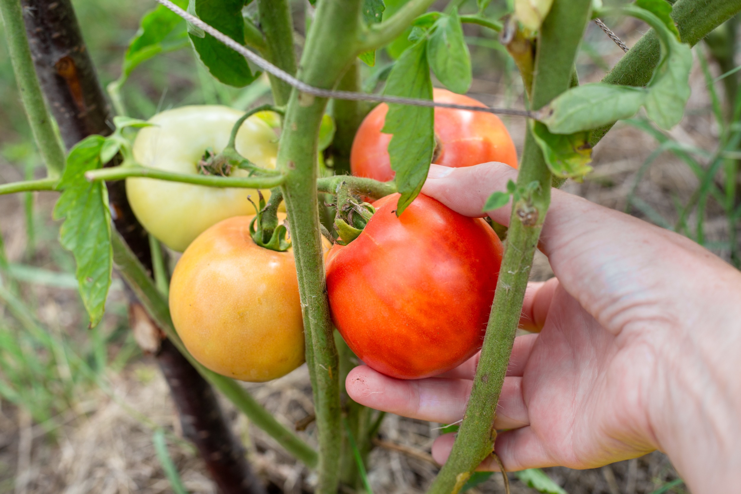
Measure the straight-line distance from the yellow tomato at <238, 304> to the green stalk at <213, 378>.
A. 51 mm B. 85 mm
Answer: B
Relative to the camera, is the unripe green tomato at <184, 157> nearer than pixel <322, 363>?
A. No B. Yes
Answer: A
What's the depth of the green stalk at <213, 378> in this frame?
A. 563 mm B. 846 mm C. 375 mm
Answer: C
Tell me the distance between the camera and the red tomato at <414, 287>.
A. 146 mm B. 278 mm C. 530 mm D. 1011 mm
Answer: B
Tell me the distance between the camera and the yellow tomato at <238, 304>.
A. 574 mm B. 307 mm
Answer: B
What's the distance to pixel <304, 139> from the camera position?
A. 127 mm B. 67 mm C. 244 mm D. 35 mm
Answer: C
